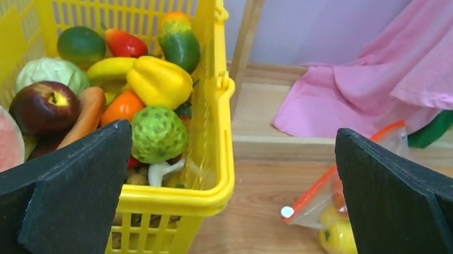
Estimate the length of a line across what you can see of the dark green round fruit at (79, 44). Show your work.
Actual span ≈ 7.8 cm
Edge pixels: (59, 36), (104, 56)
Span in the image = √((104 − 59)² + (56 − 36)²) = 49 px
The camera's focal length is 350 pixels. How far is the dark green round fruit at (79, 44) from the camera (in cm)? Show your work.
Distance = focal length × actual span ÷ span in the image = 350 × 7.8 ÷ 49 = 55.7 cm
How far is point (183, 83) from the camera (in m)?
0.489
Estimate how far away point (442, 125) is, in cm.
57.2
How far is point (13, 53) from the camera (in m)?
0.522
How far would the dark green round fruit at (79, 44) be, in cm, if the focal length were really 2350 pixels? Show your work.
Distance = focal length × actual span ÷ span in the image = 2350 × 7.8 ÷ 49 = 374.1 cm
